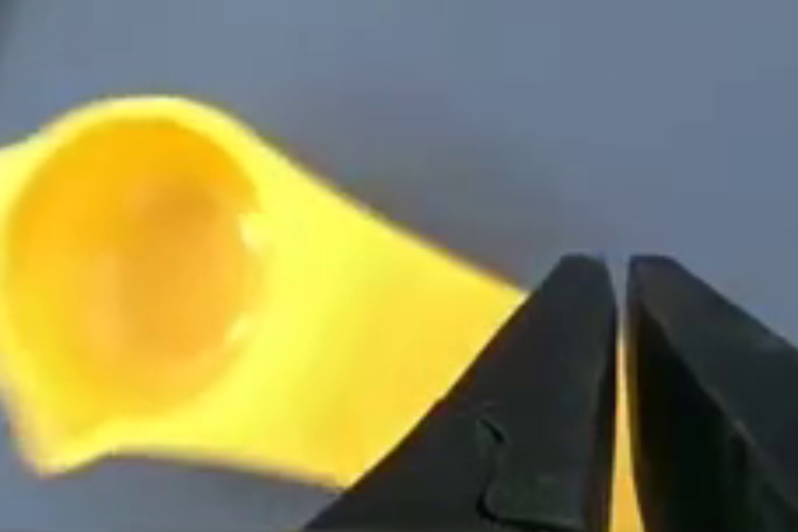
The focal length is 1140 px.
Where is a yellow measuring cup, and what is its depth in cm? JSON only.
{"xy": [211, 320], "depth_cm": 17.9}
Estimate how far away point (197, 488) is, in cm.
18.6
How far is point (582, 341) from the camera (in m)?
0.084
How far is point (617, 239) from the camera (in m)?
0.184
